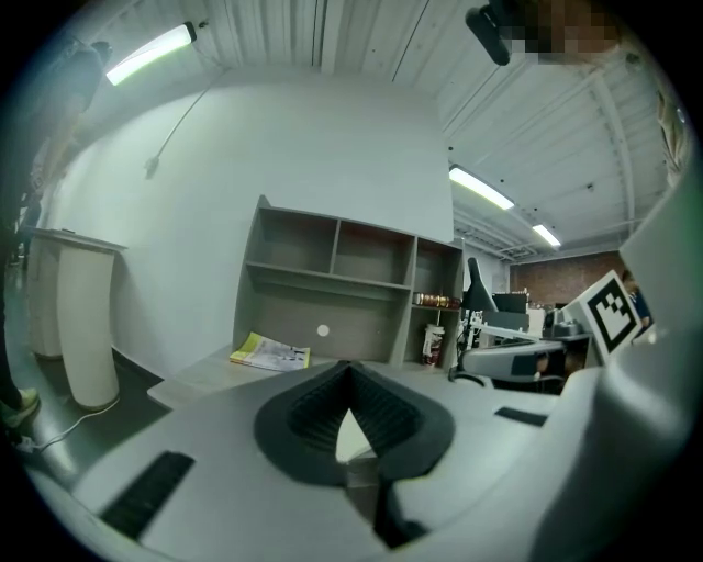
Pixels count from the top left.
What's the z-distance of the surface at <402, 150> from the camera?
It's about 82.6 cm away.
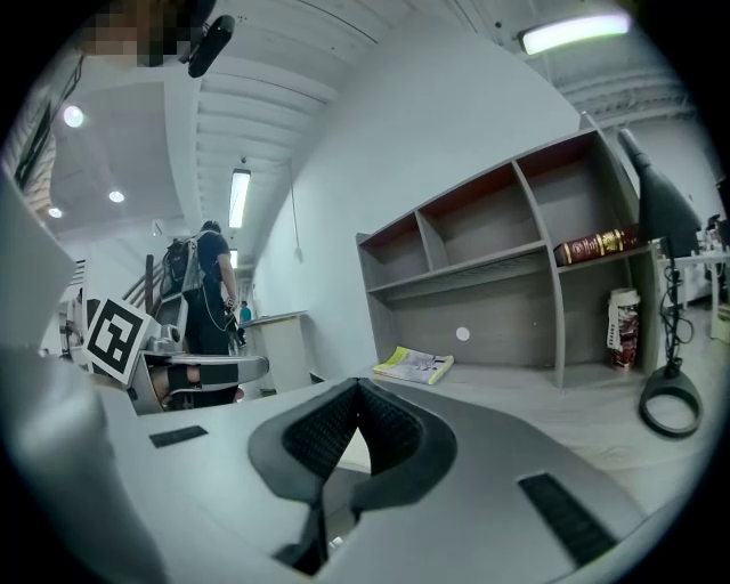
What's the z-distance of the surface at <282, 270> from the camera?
It's about 202.2 cm away.
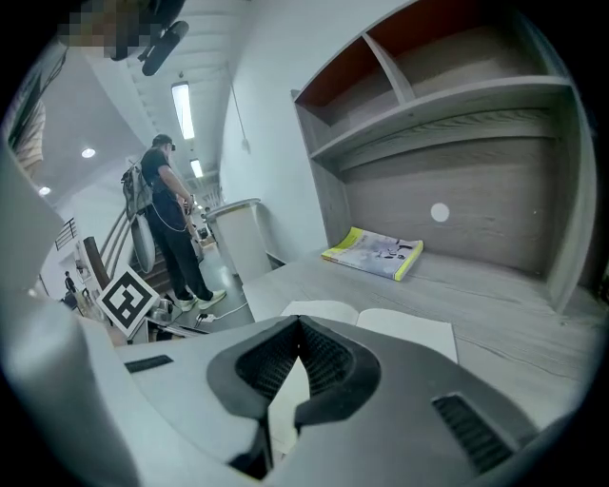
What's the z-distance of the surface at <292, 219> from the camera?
It's about 94.5 cm away.
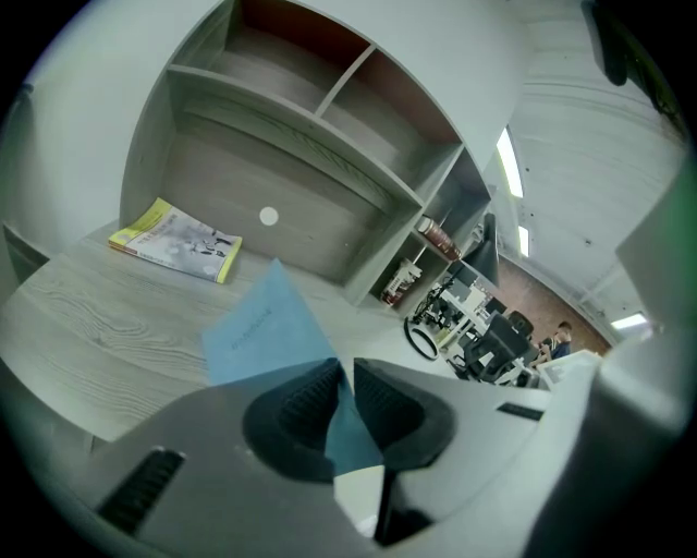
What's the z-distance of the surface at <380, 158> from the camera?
It's about 38.7 cm away.
